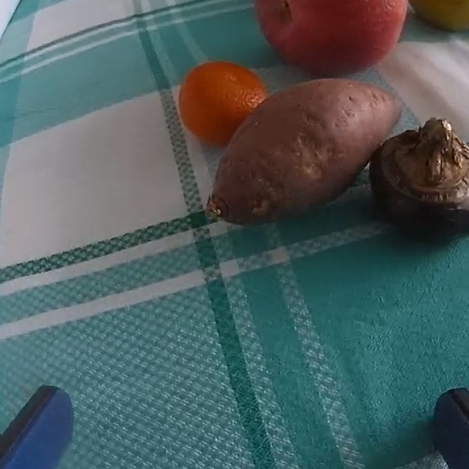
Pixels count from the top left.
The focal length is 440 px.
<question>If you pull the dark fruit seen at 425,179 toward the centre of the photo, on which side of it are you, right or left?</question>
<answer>Left.</answer>
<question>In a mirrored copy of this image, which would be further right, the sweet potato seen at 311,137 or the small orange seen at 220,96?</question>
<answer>The small orange.</answer>
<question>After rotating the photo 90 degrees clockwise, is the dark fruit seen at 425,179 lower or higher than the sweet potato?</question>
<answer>Lower.</answer>
